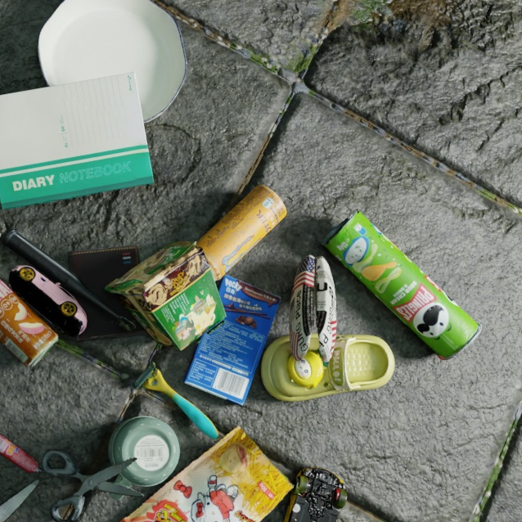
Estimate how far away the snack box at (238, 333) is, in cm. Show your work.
Edges: (253, 286), (213, 395)
Physical size across the line of sight ≈ 15.7 cm
Size in pixels = √((253 - 213)² + (395 - 286)²) = 116 px
Focal length ≈ 750 px
Distance from the camera = focal length · physical size / size in pixels = 750 · 15.7 / 116 = 101.5 cm
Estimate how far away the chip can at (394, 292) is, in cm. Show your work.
Edges: (339, 225), (465, 347)
Physical size across the line of sight ≈ 24.2 cm
Size in pixels = √((465 - 339)² + (347 - 225)²) = 175 px
Distance from the camera = focal length · physical size / size in pixels = 750 · 24.2 / 175 = 103.7 cm
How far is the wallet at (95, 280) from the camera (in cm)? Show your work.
Edges: (102, 248), (111, 337)
Physical size across the line of sight ≈ 12.0 cm
Size in pixels = √((111 - 102)² + (337 - 248)²) = 89 px
Distance from the camera = focal length · physical size / size in pixels = 750 · 12.0 / 89 = 101.1 cm
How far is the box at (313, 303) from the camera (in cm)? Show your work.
Edges: (307, 255), (303, 361)
Physical size across the line of sight ≈ 13.9 cm
Size in pixels = √((307 - 303)² + (361 - 255)²) = 106 px
Distance from the camera = focal length · physical size / size in pixels = 750 · 13.9 / 106 = 98.3 cm
